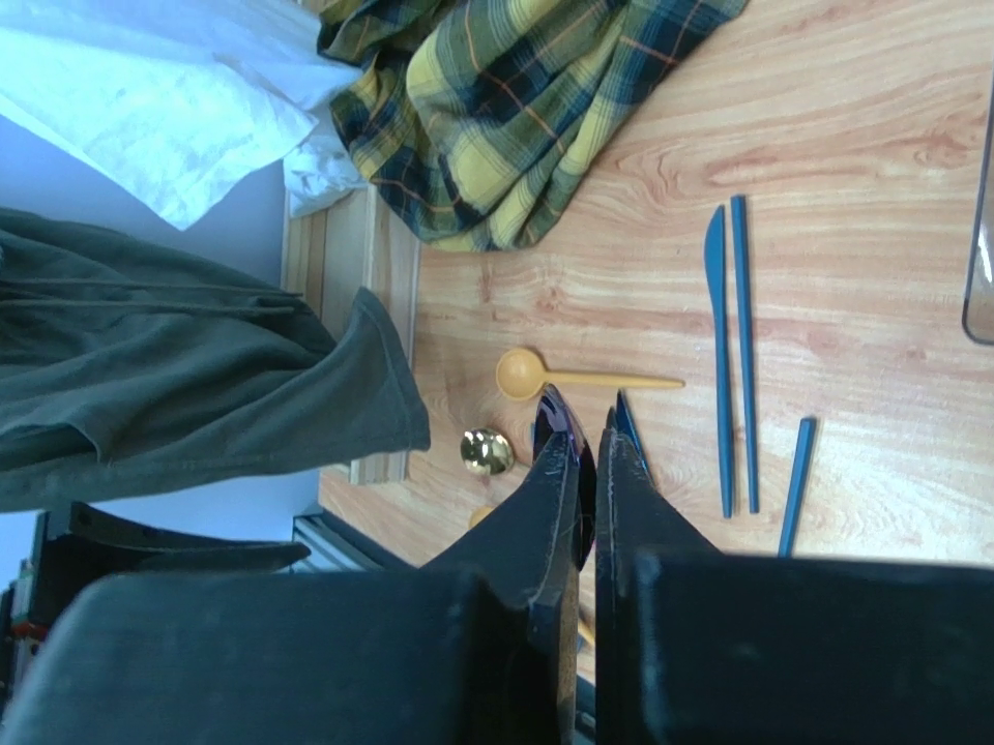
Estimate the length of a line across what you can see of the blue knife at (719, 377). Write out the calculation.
Physical size ≈ 18.4 cm
Opposite edges: (713, 216), (725, 517)
Apparent size = √((725 - 713)² + (517 - 216)²) = 301 px
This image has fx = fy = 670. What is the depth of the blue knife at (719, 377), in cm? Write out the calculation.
Distance from the camera = focal length · physical size / apparent size = 670 · 18.4 / 301 = 41.0 cm
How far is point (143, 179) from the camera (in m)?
0.488
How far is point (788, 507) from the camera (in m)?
0.368
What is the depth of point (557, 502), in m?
0.102
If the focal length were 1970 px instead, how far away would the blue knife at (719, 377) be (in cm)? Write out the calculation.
Distance from the camera = focal length · physical size / apparent size = 1970 · 18.4 / 301 = 120.4 cm
